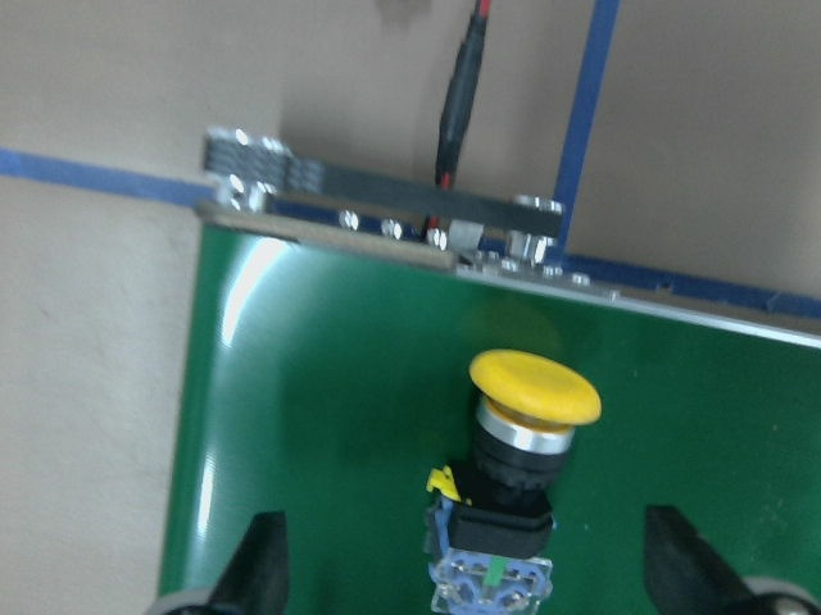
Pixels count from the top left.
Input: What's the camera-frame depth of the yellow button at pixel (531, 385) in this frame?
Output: About 18.0 centimetres.
